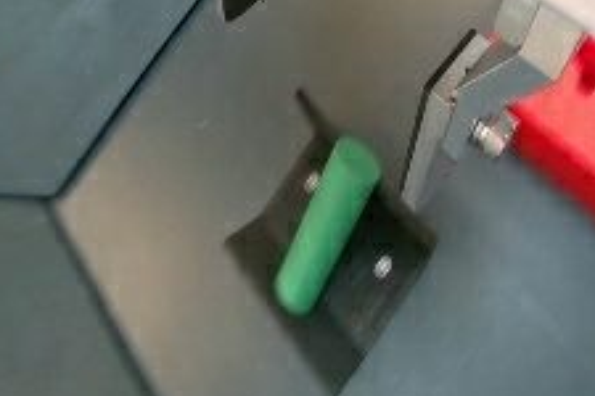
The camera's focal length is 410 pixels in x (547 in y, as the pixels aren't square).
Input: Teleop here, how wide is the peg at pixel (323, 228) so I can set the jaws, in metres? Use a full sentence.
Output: To fit around the peg at pixel (323, 228), the fingers should spread 0.030m.
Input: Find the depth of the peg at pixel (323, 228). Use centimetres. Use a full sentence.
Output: The peg at pixel (323, 228) has a depth from the camera of 27.1cm.
